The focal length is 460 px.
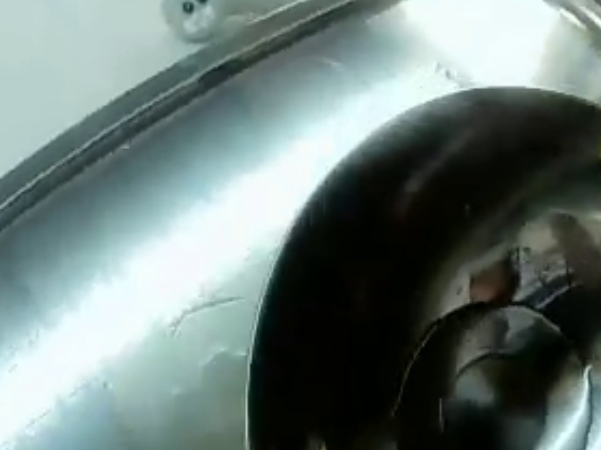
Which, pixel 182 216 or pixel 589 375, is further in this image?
pixel 182 216

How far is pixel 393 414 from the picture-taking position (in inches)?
5.90

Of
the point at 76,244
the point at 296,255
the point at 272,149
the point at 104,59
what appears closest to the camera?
the point at 296,255

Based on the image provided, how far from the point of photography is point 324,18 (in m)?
0.29

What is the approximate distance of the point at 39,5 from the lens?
0.40 meters

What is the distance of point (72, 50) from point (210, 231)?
0.865 ft

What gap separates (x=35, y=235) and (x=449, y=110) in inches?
8.32

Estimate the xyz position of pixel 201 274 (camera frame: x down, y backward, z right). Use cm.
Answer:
(2.3, -20.7, -4.6)

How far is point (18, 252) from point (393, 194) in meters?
0.20

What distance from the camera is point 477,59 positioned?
279 millimetres

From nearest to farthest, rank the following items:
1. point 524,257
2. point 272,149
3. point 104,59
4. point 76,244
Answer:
point 524,257 < point 76,244 < point 272,149 < point 104,59

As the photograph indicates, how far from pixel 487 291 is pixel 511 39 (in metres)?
0.23

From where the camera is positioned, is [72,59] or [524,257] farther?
[72,59]

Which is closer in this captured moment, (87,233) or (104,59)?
(87,233)

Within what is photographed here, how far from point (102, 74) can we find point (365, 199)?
29.6 centimetres

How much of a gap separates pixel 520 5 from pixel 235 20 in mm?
235

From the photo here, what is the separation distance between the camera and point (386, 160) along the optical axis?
127 millimetres

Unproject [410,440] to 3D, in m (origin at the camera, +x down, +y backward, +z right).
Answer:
(0.078, -0.150, 0.042)

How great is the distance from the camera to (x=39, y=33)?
37.1 cm

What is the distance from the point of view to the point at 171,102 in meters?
0.25

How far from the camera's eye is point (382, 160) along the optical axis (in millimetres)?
127

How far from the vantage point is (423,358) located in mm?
154

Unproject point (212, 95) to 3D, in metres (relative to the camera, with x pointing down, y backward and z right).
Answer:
(-0.077, -0.260, -0.051)
